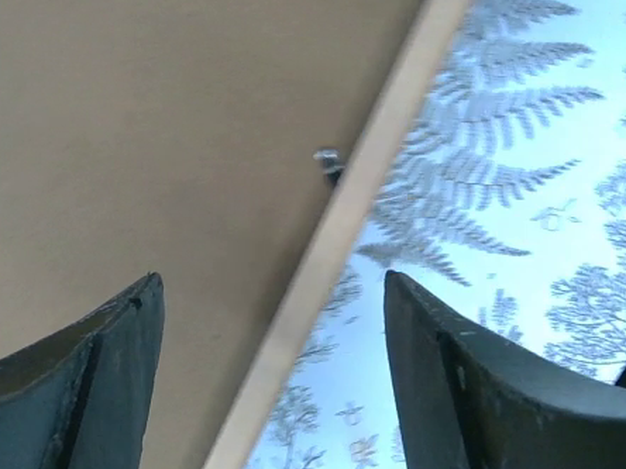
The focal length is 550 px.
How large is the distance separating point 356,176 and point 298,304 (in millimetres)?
59

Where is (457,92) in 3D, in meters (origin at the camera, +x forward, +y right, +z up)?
(0.240, 0.062, 0.061)

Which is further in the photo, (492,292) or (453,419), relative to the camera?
(492,292)

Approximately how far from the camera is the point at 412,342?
4.84 inches

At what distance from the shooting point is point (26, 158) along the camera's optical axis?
0.259 m

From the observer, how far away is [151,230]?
252 mm

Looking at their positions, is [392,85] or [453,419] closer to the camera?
[453,419]

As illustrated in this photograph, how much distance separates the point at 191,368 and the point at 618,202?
0.197 metres

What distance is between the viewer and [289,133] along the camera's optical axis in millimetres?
244

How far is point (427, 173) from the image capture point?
241mm

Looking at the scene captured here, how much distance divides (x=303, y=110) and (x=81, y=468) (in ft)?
0.607

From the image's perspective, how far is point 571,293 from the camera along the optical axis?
9.32 inches

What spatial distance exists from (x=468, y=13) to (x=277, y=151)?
0.334 ft

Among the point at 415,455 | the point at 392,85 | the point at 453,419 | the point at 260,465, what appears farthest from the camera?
the point at 260,465

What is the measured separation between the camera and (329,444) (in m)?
0.248

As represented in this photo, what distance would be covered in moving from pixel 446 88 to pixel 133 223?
153 mm

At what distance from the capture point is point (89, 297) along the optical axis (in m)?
0.255

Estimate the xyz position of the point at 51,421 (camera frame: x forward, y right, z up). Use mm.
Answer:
(75, -36, -26)

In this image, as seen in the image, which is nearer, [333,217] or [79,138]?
[333,217]

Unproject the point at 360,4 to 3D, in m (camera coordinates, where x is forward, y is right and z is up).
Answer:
(0.234, 0.020, 0.098)

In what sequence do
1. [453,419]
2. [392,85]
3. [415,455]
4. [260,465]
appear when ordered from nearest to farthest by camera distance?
[453,419] → [415,455] → [392,85] → [260,465]

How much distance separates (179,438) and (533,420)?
0.215 m

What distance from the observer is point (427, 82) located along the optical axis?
228 millimetres
